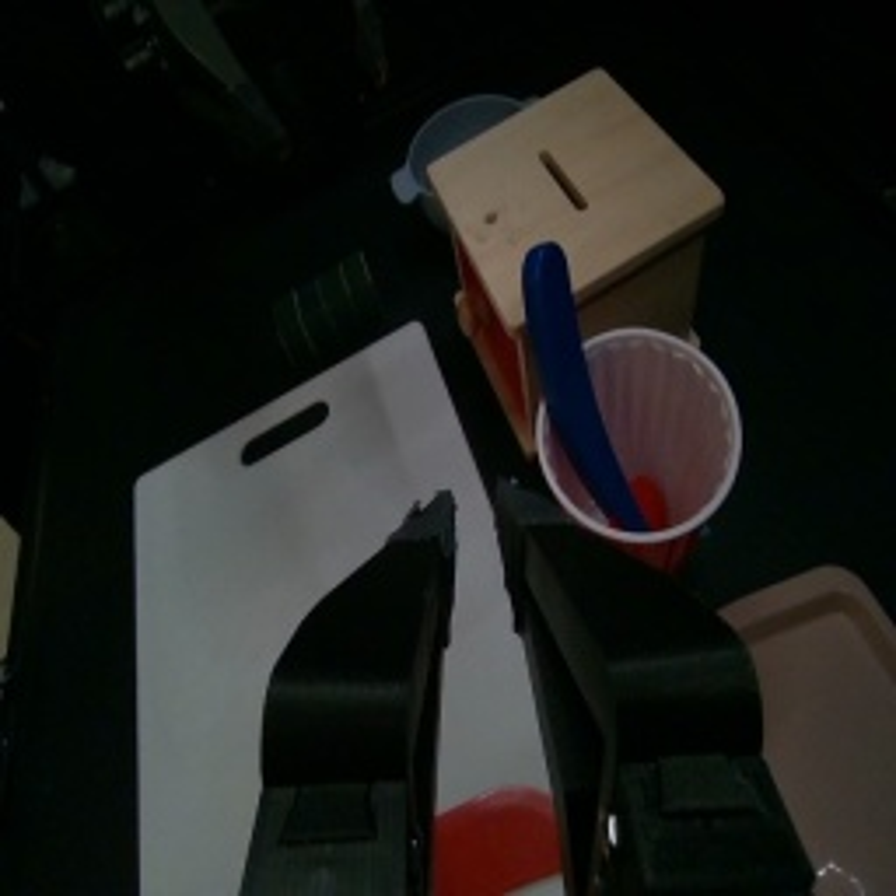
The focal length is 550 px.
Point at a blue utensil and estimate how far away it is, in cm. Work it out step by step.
Location: (561, 334)
Edge pixels: (548, 402), (594, 387)
Size in pixels = √((594 − 548)² + (402 − 387)²) = 48 px
Actual size ≈ 2.4 cm
Distance from the camera = focal length × actual size / size in pixels = 550 × 2.4 / 48 = 27.5 cm
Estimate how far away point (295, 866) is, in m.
0.064
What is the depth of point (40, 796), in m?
0.366
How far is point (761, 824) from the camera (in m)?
0.067
